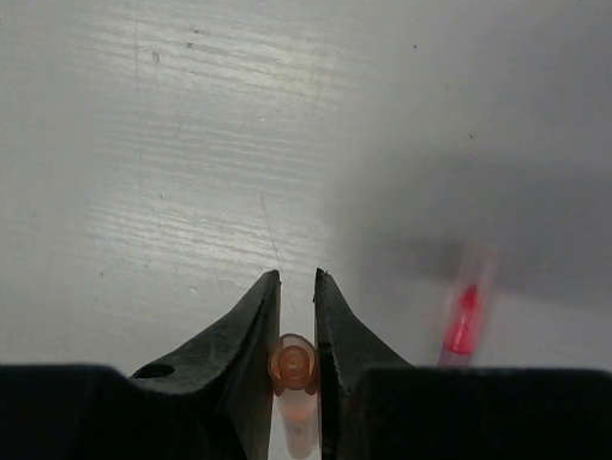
From the viewpoint of this photo, the point at x=214, y=292 is 200 millimetres away.
From the camera's viewpoint, the closer of the point at x=223, y=239 and the point at x=594, y=48 is the point at x=594, y=48.
Comparing how far the point at x=151, y=314 and the point at x=499, y=342 are from the camera, the farther is the point at x=151, y=314.
